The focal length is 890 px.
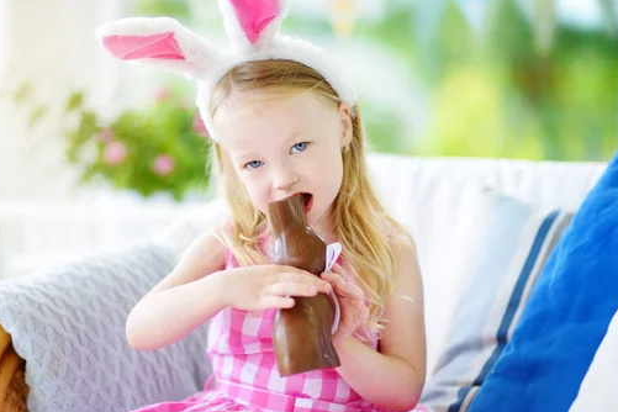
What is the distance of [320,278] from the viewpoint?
121 cm

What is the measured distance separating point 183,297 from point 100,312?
0.35 metres

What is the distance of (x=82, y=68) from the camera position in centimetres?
381

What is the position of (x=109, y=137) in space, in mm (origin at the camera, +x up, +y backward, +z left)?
(256, -3324, 747)

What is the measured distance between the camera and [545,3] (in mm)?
3674

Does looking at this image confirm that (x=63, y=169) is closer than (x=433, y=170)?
No

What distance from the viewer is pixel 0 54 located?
3626mm

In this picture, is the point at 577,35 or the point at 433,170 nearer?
the point at 433,170

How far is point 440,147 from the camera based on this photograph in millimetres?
3799

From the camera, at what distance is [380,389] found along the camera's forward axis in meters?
1.36

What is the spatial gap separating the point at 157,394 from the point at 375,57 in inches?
95.6

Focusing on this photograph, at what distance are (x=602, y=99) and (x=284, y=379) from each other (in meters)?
2.70

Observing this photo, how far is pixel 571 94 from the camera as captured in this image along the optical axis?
3708 millimetres

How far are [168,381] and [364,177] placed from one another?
1.82ft

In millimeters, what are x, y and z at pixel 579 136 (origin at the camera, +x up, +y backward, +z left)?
(286, -3695, -1109)

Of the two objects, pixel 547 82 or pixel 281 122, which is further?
pixel 547 82

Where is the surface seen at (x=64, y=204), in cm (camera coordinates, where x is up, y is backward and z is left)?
(1, -368, 101)

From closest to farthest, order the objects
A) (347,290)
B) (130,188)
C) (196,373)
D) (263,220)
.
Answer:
1. (347,290)
2. (263,220)
3. (196,373)
4. (130,188)

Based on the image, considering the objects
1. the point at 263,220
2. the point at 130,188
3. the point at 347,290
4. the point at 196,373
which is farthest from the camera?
the point at 130,188

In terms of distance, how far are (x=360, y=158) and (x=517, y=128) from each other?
7.81 ft

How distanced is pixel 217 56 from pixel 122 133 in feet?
6.65

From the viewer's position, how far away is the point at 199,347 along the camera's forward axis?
1.80 metres

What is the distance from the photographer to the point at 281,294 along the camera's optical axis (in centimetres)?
117
